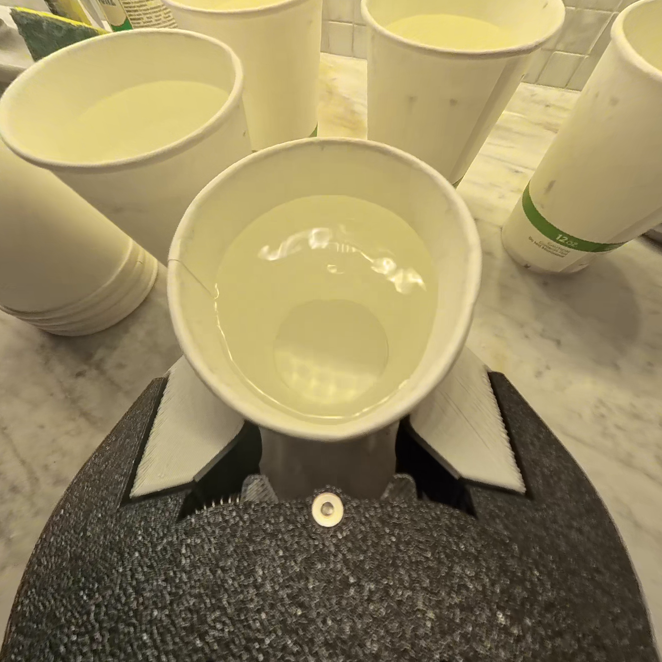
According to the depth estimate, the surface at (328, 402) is 3.4 inches from the camera.
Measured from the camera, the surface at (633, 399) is 6.4 inches away.
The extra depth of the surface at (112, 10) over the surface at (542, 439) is 6.6 inches.
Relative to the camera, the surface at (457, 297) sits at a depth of 2.9 inches.
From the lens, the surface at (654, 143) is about 4.4 inches away.
